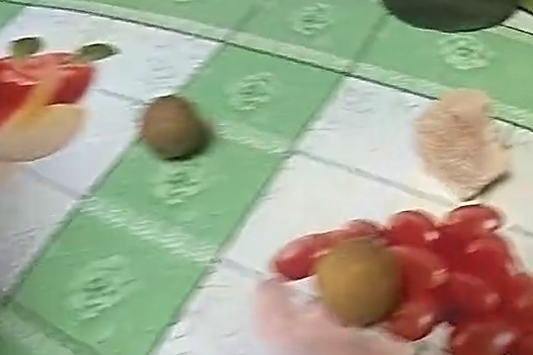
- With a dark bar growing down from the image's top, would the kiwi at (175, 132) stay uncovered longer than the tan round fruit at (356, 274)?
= no
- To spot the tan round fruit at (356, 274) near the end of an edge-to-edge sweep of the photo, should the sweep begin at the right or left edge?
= left
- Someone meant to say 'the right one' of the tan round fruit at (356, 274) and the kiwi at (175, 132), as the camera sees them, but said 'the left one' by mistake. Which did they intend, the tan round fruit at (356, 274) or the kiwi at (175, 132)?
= the tan round fruit
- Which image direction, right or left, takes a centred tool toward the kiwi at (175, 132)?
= left
